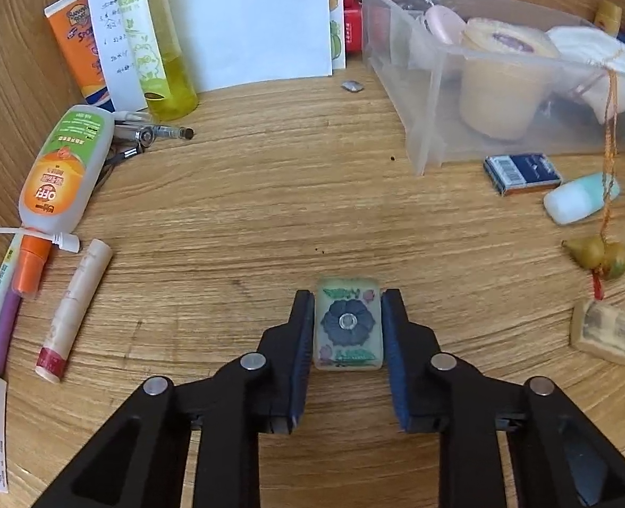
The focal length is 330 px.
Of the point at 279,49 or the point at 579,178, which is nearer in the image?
the point at 579,178

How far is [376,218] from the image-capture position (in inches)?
6.33

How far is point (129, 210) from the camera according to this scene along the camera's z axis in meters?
0.183

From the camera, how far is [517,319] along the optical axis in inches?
4.78

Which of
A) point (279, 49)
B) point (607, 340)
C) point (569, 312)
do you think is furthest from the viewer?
point (279, 49)

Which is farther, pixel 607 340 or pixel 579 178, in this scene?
pixel 579 178

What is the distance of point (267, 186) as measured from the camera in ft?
0.595

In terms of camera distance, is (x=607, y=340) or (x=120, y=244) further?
(x=120, y=244)

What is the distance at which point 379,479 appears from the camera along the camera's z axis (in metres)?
0.097

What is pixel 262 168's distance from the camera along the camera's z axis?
19.0cm

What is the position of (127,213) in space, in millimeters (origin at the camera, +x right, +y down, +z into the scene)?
(-117, -22, 182)

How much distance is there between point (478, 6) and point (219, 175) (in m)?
0.269

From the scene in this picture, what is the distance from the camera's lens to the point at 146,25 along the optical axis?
167 mm

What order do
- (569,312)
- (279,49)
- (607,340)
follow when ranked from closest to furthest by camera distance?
1. (607,340)
2. (569,312)
3. (279,49)

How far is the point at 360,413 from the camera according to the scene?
0.112 metres

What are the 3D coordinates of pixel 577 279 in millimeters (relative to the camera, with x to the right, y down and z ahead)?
(132, 17, 125)

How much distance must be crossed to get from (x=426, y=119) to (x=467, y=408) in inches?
5.20

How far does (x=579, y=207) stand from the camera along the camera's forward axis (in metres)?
0.135

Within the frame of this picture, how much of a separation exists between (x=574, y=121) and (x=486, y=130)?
0.073m

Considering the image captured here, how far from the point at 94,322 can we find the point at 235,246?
0.089m

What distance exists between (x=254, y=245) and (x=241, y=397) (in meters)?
0.097

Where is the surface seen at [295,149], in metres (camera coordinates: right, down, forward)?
(-0.011, -0.065, 0.197)

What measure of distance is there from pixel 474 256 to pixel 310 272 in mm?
78
